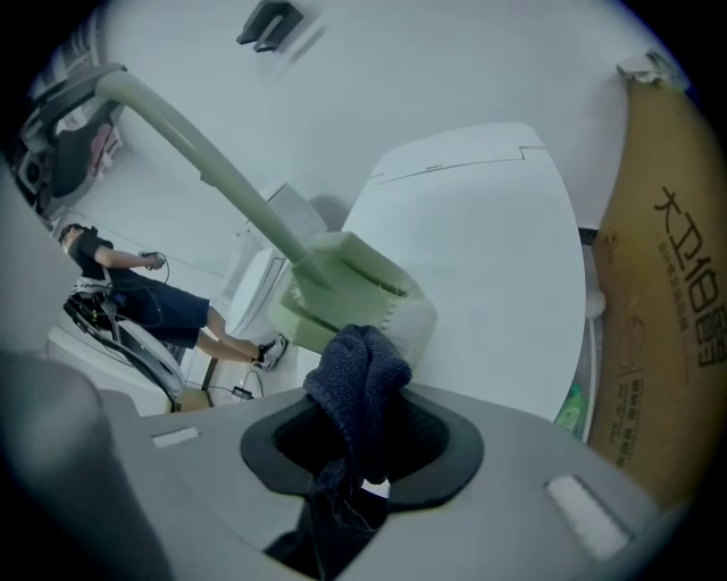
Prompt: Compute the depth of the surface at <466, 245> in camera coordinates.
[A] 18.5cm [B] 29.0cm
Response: A

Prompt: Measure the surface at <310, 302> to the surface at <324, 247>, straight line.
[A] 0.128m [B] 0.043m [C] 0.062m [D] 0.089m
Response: B

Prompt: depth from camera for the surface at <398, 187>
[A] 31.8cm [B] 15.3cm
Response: A

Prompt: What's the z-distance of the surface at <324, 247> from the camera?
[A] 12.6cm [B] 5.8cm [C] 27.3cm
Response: A

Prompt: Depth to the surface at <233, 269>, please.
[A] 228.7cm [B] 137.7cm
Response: B

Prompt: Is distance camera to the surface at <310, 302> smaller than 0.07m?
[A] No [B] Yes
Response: A

